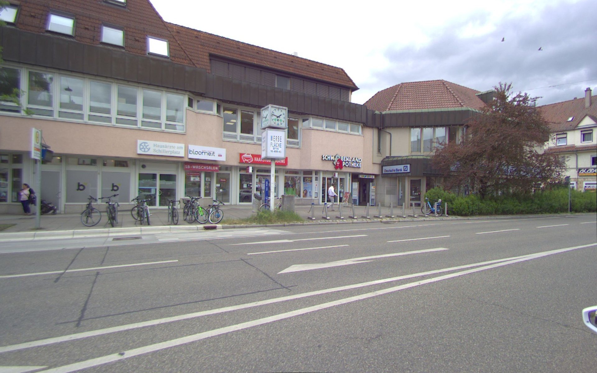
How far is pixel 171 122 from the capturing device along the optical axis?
60.2 ft

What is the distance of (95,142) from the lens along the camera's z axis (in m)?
16.3

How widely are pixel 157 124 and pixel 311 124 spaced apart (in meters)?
13.1

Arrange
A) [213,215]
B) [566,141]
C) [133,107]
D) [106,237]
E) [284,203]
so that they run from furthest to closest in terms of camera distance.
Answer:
[566,141], [133,107], [284,203], [213,215], [106,237]

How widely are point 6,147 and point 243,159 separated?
12.1 metres

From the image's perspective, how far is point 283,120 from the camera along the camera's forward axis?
1498 centimetres

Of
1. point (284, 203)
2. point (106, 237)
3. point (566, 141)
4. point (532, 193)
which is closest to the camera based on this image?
point (106, 237)

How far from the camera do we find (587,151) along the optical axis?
41030 mm

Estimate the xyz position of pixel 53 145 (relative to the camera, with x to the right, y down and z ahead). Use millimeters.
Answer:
(-12431, -2080, 15421)

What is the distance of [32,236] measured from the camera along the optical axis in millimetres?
9718

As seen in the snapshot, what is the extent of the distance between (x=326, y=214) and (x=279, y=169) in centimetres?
940

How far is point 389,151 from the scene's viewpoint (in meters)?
27.7

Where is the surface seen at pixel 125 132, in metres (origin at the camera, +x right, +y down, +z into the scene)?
(-9.72, -3.00, 16.97)

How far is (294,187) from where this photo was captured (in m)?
25.5

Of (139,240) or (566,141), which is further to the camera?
(566,141)

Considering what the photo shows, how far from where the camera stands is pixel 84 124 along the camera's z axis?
52.6ft

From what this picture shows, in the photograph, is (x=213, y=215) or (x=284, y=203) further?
(x=284, y=203)

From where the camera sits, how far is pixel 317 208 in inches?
777

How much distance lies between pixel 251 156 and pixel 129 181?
25.5 feet

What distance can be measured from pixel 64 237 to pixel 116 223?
268 cm

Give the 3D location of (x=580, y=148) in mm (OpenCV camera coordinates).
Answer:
(37673, -5264, 41252)

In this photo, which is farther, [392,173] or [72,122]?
[392,173]

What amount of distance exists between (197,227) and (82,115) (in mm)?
9824
